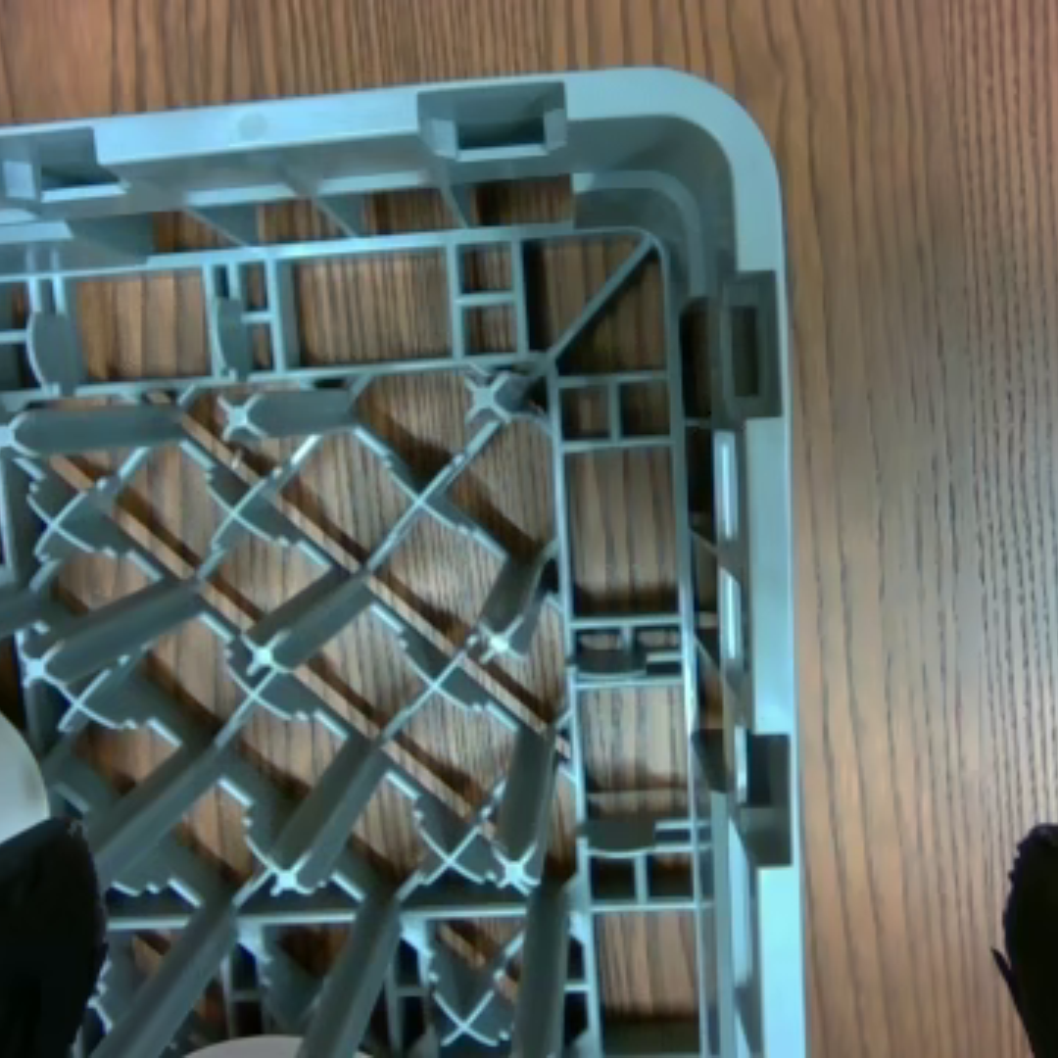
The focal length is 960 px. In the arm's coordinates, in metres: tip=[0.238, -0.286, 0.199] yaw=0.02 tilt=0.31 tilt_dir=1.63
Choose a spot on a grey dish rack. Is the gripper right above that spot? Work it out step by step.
Grey dish rack: pixel (1, 216)
Going straight down, the gripper lands at: (560, 561)
Error right in the picture ≈ -0.135 m
Error up in the picture ≈ 0.092 m
Picture right, in the arm's axes = (cos(yaw), sin(yaw)) = (cos(0.02), sin(0.02)) = (1.000, 0.020)
Picture up, in the arm's axes = (-sin(yaw), cos(yaw)) = (-0.020, 1.000)
Move = error right × picture right + error up × picture up = -0.135 × (1.000, 0.020) + 0.092 × (-0.020, 1.000) = (-0.137, 0.089) m
Goal = tip + move = (0.238, -0.286) + (-0.137, 0.089) = (0.101, -0.197) m
Distance to move = √((-0.137)² + 0.089²) = 0.163 m
Lined up (within 0.02 m)? 0.163 ≥ 0.02, so no
